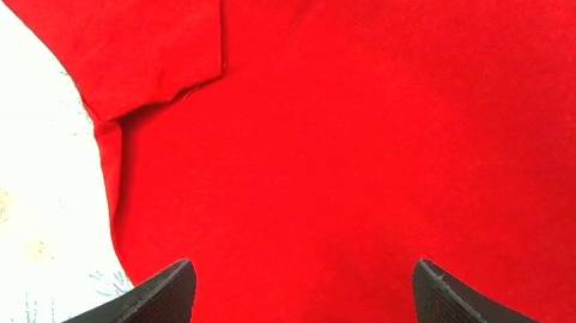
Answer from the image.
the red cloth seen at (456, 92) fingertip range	141 mm
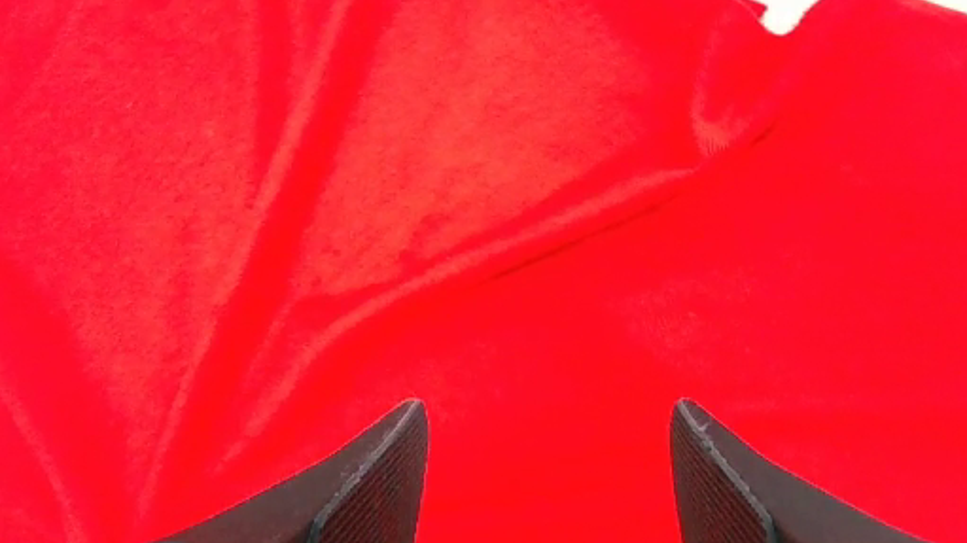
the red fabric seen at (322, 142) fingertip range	160 mm
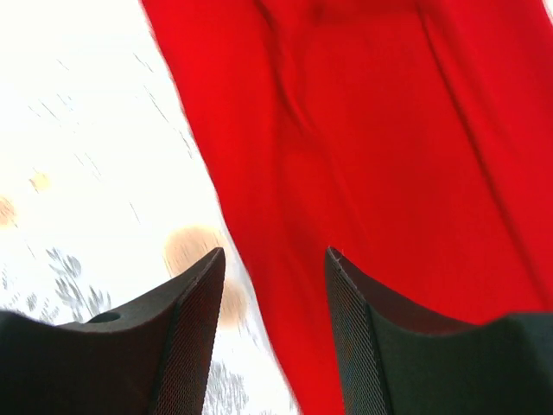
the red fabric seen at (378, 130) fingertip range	132 mm
